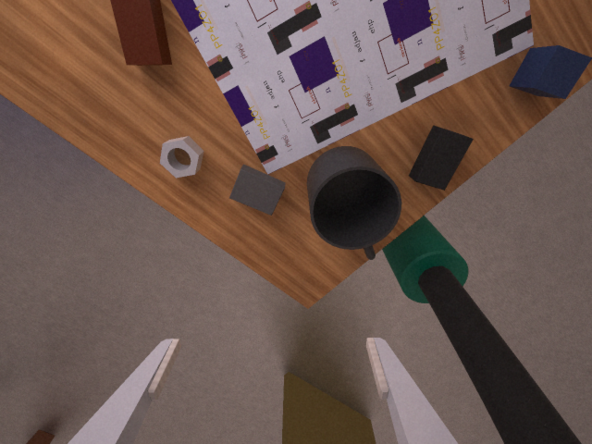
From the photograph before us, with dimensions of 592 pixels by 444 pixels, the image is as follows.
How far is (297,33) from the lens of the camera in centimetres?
28.1

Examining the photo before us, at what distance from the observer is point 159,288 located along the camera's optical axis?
156.3 cm

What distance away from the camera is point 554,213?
4.509ft

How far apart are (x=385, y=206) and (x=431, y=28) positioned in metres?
0.176

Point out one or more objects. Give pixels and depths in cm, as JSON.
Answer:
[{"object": "block", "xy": [257, 190], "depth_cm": 33.2}, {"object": "mug", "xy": [351, 200], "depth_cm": 35.7}, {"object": "nut", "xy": [174, 163], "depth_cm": 32.8}]

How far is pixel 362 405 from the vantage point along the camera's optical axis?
6.737 ft

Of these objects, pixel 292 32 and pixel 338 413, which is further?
pixel 338 413

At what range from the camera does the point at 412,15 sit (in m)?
0.275

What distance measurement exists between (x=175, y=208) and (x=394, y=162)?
271 millimetres

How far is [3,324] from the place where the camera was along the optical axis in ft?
5.497

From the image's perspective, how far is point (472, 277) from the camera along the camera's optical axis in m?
1.543

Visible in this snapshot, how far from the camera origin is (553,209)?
4.480 feet

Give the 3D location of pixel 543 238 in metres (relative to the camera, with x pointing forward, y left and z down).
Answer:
(1.436, -1.216, 0.080)

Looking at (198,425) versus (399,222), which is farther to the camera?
(198,425)

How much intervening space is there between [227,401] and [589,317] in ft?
7.551

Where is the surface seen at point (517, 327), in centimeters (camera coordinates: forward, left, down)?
(171.6, -130.1, 62.2)

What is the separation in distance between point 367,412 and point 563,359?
130.0 cm
